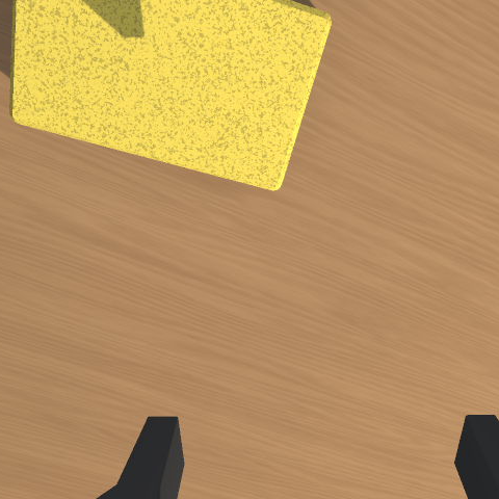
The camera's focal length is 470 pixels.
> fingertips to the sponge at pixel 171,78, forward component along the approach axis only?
102 mm
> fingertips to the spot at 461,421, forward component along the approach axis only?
143 mm
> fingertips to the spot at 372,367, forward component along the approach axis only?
140 mm
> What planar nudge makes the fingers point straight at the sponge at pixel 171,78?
left: 50 mm; up: 73 mm
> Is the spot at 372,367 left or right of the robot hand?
right
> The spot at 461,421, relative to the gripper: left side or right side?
right
